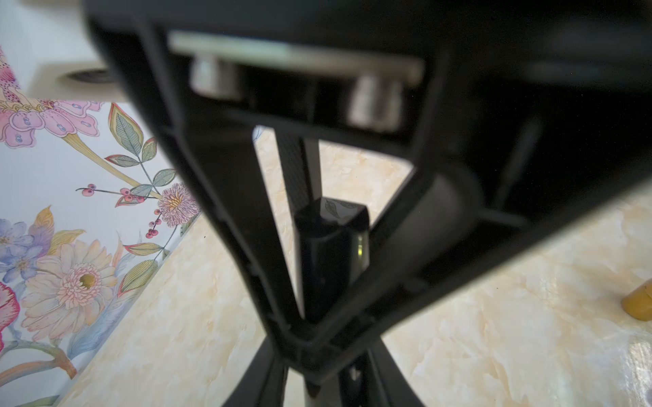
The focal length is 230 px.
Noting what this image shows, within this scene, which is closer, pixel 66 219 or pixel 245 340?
pixel 245 340

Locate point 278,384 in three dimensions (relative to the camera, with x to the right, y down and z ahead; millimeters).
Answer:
(-14, 56, 73)

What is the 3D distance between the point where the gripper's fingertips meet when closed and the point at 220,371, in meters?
0.261

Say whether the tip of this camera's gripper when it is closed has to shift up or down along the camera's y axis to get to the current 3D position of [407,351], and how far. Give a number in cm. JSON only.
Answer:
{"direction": "down", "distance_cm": 8.9}

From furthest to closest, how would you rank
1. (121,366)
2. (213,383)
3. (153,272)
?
(153,272)
(121,366)
(213,383)

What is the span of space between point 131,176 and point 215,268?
22.2 cm

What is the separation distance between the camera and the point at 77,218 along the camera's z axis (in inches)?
14.06

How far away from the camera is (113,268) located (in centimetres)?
40.1

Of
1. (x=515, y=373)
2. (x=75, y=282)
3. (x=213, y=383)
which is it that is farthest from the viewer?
(x=75, y=282)

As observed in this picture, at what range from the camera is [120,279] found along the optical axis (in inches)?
16.19

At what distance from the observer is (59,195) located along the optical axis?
33.8cm

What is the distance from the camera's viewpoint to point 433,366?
8.20 inches

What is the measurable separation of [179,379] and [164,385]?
0.022 metres

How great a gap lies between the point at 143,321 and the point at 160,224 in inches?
6.65

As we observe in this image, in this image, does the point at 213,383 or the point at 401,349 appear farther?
the point at 213,383

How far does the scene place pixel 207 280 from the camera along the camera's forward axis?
36.7 cm

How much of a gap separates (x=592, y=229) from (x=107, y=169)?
65.1cm

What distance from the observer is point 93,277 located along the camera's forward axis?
37.9cm

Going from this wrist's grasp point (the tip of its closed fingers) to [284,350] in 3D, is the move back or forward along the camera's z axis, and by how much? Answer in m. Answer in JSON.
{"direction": "back", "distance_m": 0.032}

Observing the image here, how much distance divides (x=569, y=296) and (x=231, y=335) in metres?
0.361

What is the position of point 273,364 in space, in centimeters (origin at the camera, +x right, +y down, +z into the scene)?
(-1.5, 4.7, 6.9)

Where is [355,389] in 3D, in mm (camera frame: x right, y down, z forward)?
(10, 58, 74)

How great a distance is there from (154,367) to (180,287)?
104 mm

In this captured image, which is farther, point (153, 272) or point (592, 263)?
point (153, 272)

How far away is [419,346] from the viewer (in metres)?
0.220

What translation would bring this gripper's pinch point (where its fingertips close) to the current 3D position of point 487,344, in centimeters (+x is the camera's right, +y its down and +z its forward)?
(14.7, 7.3, 10.9)

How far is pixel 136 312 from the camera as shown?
38.2cm
